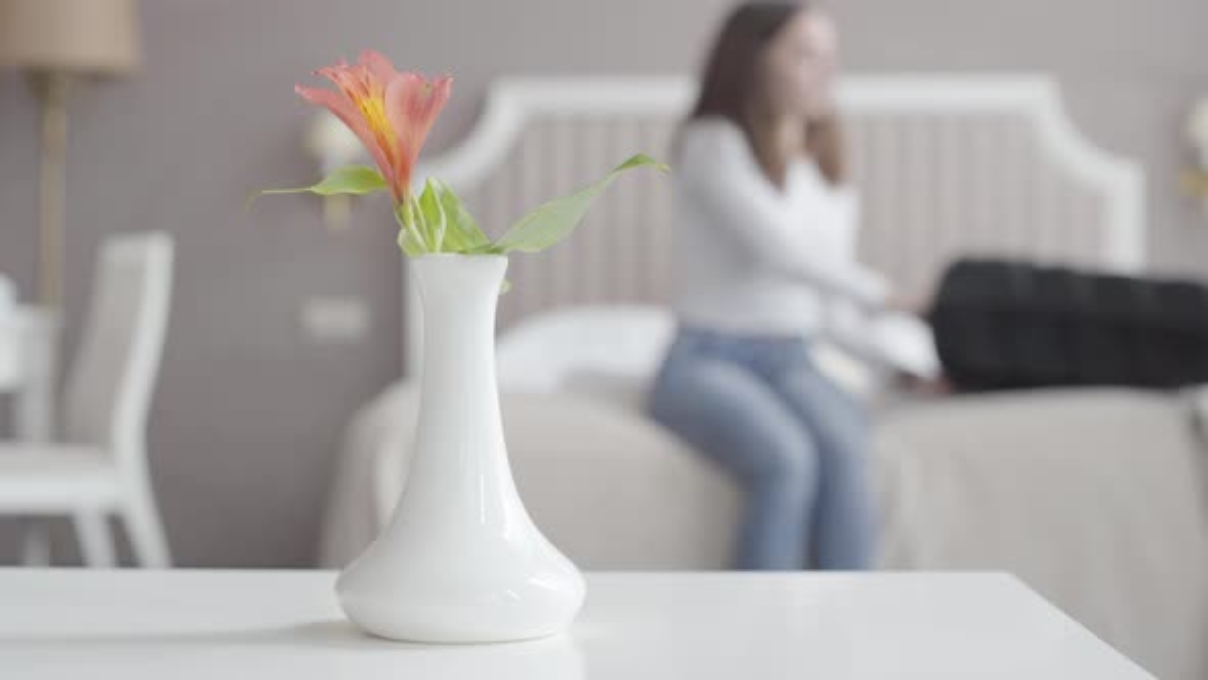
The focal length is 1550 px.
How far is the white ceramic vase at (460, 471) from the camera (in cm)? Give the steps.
Edges: (455, 253), (455, 642)
Physical size ~ 22.5 cm
Apparent size = 642 - 253 = 389 px
Depth = focal length * physical size / apparent size = 1550 * 22.5 / 389 = 89.7 cm
